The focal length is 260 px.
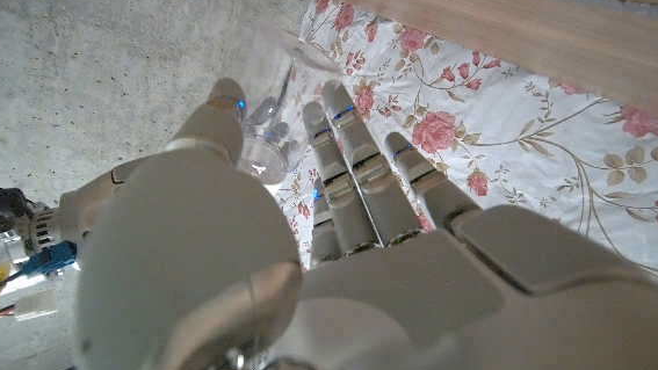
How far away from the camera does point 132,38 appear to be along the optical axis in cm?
58.7

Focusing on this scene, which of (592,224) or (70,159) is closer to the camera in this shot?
(592,224)

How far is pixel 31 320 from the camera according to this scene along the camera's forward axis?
78.9cm

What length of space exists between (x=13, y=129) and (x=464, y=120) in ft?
3.127

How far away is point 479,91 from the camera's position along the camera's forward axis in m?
0.484

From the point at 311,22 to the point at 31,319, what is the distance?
4.133ft

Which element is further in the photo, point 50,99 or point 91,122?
point 91,122

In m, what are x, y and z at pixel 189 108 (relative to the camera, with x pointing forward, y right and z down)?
(0.759, -0.424, -0.213)

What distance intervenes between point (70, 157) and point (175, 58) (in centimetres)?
35.9

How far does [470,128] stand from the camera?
1.626 ft

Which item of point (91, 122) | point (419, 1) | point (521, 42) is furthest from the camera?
point (91, 122)

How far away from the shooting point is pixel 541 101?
0.432m

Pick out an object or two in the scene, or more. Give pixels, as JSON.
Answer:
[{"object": "clear medicine bottle", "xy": [272, 149]}]

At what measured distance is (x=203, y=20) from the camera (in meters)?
0.662

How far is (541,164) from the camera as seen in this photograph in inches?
17.21

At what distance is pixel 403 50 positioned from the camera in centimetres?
57.9

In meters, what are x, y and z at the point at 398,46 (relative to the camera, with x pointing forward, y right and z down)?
(0.587, 0.151, -0.279)

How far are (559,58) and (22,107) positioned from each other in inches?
37.87
